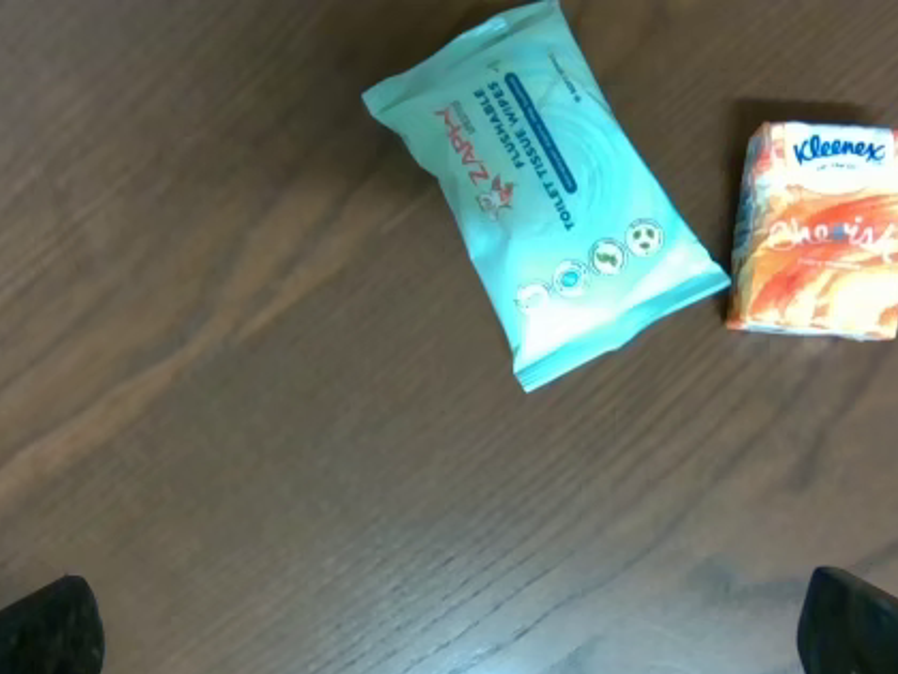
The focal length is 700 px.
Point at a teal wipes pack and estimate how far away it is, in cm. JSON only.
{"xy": [589, 257], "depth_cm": 25.1}
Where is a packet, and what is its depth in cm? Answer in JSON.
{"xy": [832, 174], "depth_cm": 23.9}
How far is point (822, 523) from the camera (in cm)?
26.6
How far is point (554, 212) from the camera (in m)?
0.25
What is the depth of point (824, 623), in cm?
9.0
